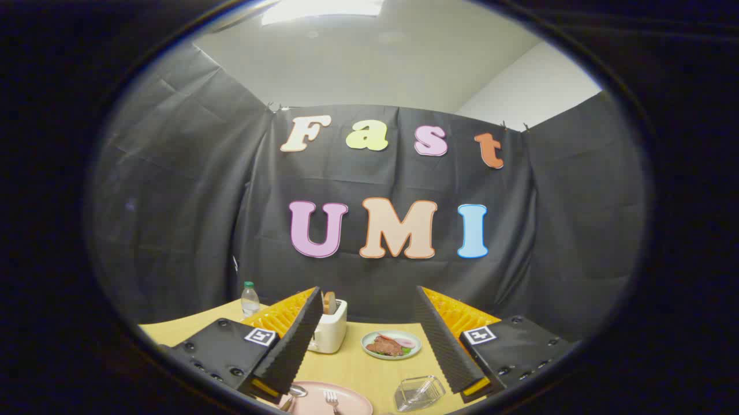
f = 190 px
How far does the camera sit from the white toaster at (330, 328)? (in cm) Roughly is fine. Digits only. 42
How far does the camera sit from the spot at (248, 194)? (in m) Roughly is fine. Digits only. 0.91
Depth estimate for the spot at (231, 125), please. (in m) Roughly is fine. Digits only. 0.81
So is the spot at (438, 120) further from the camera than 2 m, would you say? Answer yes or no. no
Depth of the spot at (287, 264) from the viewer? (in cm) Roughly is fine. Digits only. 84
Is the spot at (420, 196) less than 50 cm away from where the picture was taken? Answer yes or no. no
